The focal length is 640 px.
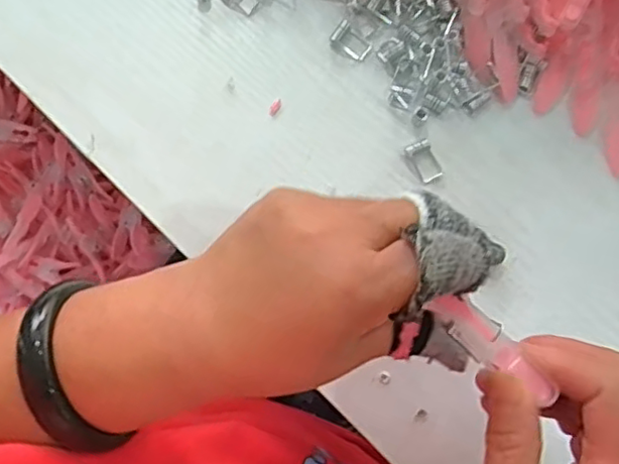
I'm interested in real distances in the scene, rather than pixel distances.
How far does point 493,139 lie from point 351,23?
0.104 meters

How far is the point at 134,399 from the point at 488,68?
24.9cm

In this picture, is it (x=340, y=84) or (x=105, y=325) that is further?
(x=340, y=84)

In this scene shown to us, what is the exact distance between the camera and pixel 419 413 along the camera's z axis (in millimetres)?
325

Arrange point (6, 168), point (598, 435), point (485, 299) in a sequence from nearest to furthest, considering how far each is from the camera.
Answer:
point (598, 435), point (485, 299), point (6, 168)

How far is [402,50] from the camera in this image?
0.358 m

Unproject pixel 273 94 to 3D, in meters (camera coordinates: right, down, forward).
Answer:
(-0.020, -0.077, 0.358)

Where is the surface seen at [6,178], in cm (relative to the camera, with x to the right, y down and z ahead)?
(-33.1, -5.9, 69.8)

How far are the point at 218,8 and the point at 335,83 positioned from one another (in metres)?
0.082

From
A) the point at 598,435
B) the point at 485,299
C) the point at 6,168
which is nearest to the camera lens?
the point at 598,435

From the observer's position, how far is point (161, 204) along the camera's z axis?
34.2 cm

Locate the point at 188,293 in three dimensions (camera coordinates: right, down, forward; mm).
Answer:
(-46, 23, 240)

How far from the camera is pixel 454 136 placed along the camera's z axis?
35.1cm

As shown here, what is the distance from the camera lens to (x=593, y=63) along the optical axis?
35.0 centimetres

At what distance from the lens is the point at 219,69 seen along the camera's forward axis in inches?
14.22

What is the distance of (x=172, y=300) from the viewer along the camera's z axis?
24.0 cm

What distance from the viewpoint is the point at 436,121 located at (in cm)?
35.2

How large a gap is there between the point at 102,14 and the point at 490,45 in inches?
8.70

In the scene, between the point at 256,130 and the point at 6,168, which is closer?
the point at 256,130

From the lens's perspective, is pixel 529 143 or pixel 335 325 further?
pixel 529 143

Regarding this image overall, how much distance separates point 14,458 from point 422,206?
17.7 cm

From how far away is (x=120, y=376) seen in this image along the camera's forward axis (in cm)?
23.9

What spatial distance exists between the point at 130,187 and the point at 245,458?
156mm
